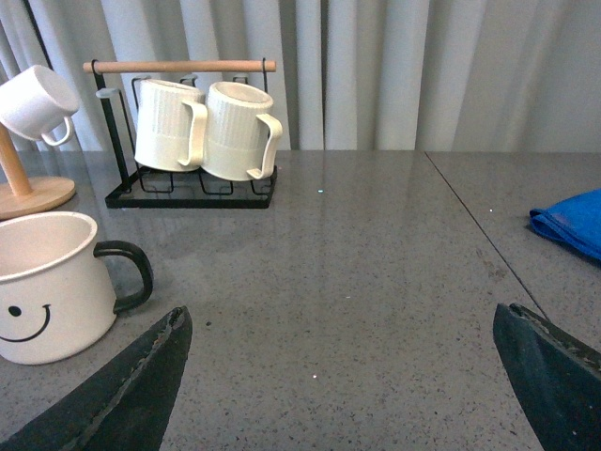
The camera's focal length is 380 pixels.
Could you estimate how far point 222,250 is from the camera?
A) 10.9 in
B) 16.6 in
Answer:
B
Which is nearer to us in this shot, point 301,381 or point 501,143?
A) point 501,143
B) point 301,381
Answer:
B
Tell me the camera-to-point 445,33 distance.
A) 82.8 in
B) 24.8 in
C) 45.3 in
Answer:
B
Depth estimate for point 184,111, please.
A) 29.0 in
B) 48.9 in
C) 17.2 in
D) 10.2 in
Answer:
C
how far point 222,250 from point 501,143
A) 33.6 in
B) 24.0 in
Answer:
B
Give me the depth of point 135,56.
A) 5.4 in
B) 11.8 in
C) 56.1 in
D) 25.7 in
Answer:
D
